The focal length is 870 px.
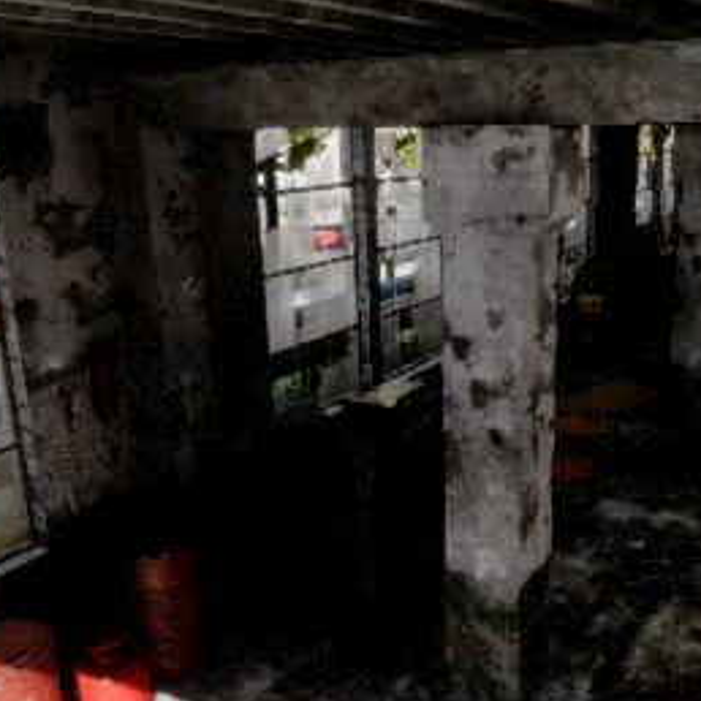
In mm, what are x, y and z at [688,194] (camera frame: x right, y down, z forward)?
(4069, -1842, 10067)

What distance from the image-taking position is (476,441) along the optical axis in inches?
216

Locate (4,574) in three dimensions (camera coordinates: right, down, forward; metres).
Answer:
(-2.36, 1.58, 6.27)

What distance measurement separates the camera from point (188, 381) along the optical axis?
7.22 m

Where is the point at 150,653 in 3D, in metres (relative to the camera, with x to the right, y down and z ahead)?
(-1.44, 2.27, 6.56)

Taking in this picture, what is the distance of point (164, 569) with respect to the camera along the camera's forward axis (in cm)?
639

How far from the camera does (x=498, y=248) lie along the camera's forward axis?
511 cm

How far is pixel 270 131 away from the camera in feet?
47.8

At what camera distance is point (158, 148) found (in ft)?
22.1

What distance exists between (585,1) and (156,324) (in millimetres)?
4095

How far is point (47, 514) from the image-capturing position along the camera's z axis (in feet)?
21.4

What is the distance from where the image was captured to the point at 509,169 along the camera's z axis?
4.97 m

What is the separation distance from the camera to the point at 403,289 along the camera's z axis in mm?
16417
